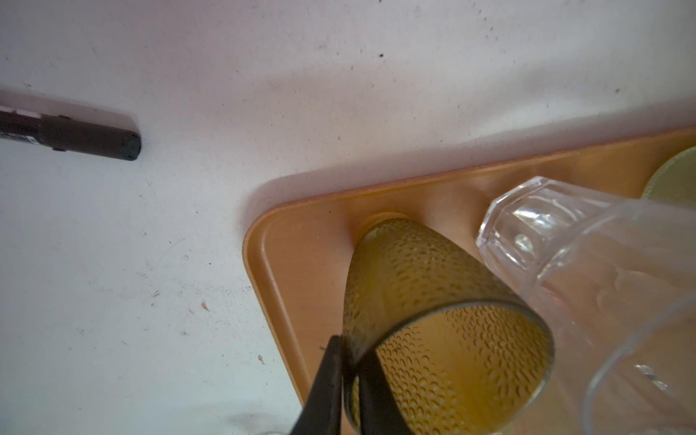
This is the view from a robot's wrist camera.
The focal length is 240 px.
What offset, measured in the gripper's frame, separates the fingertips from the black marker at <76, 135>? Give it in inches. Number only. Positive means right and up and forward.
-5, +3, +3
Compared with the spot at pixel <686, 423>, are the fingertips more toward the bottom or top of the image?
top
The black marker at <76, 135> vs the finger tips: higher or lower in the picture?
higher
